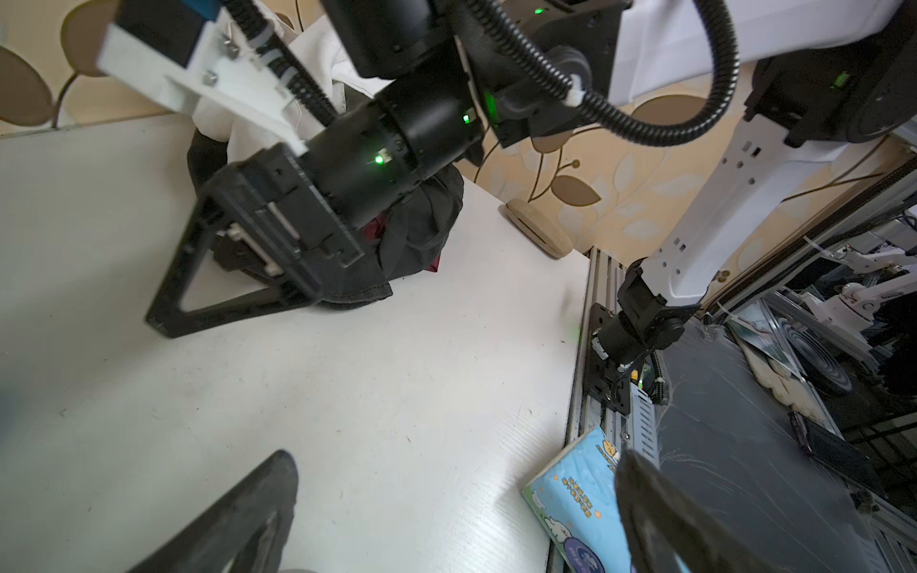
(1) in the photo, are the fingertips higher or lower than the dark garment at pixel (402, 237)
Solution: In the photo, the fingertips appear lower than the dark garment at pixel (402, 237).
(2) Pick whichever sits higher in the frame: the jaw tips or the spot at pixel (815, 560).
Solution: In the frame, the jaw tips appear higher than the spot at pixel (815, 560).
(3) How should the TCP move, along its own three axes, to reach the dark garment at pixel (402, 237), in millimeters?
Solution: Measured from the fingertips in the gripper's own frame, the dark garment at pixel (402, 237) lies 68 mm to the left, 52 mm down and 349 mm forward.
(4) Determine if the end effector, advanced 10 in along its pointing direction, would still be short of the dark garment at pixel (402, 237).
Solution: yes
